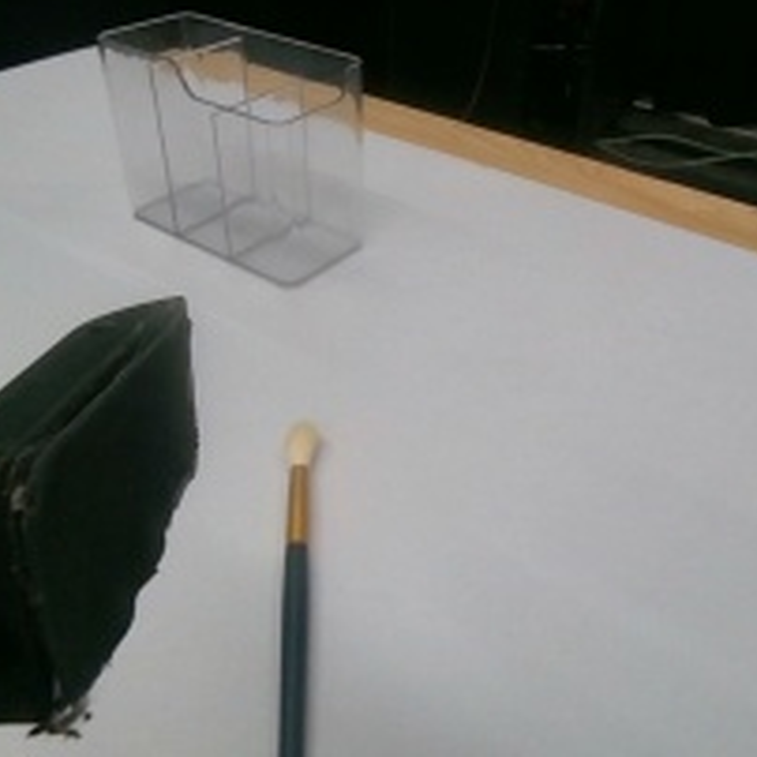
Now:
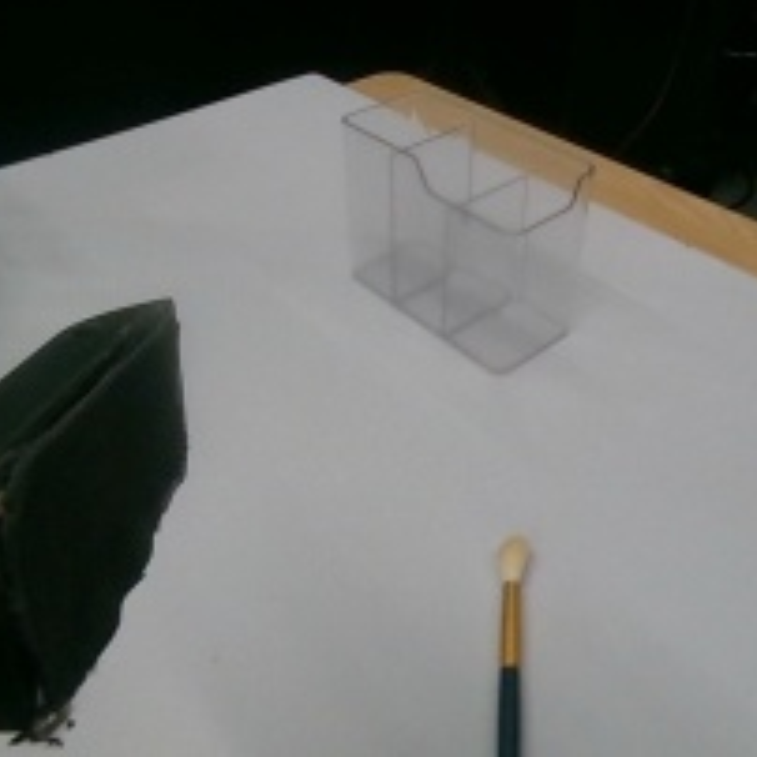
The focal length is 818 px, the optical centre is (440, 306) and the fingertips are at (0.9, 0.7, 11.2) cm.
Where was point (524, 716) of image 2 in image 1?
[314, 590]
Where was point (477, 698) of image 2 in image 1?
[263, 575]
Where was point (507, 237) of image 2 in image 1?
[275, 128]
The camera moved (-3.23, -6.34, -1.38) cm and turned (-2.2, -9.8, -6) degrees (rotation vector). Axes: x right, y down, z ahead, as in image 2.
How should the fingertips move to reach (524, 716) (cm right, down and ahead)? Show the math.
Match in image 1: (314, 590)
Lens distortion: small
Corrected for the turn = (314, 590) rotated by (2.2, 9.8, 6) degrees = (429, 544)
Shift in y = 544 - 716 = -172 px
Pixels from centre = 544 - 306 = 238 px
Depth = (focal length × move down - pixels from centre × move ahead) / shift = (818 × (-6.34) - 238 × (-1.38)) / (-172) = (-5186.12 - (-328.44)) / (-172) = -4857.68 / (-172) = 28.2 cm
Right of the camera = (x - centre x) × depth / focal length = (524 - 440) × 28.2 / 818 = 2.9 cm
Down from the camera = (y - centre y) × depth / focal length = (716 - 306) × 28.2 / 818 = 14.1 cm
From the fingertips = (right, down, depth) - fingertips = (2.9, 14.1, 28.2) - (0.9, 0.7, 11.2) = (2.0, 13.4, 17.0) cm
Between the fingers? no
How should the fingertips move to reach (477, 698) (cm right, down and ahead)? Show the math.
Match in image 1: (263, 575)
Lens distortion: small
Corrected for the turn = (263, 575) rotated by (2.2, 9.8, 6) degrees = (382, 523)
Shift in y = 523 - 698 = -175 px
Pixels from centre = 523 - 306 = 217 px
Depth = (focal length × move down - pixels from centre × move ahead) / shift = (818 × (-6.34) - 217 × (-1.38)) / (-175) = (-5186.12 - (-299.46)) / (-175) = -4886.66 / (-175) = 27.9 cm
Right of the camera = (x - centre x) × depth / focal length = (477 - 440) × 27.9 / 818 = 1.3 cm
Down from the camera = (y - centre y) × depth / focal length = (698 - 306) × 27.9 / 818 = 13.4 cm
From the fingertips = (right, down, depth) - fingertips = (1.3, 13.4, 27.9) - (0.9, 0.7, 11.2) = (0.4, 12.7, 16.7) cm
Between the fingers? no
